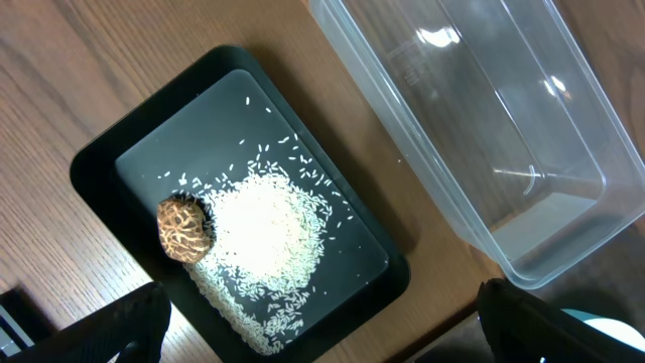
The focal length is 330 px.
(1) The black tray at (122, 185) sits on which side of the fingers, left or right?
Solution: Left, as far as I can tell.
(2) Would the hand remain short of the black tray at (122, 185) following a 100 millimeters forward move along its axis? (Y/N)
Solution: Y
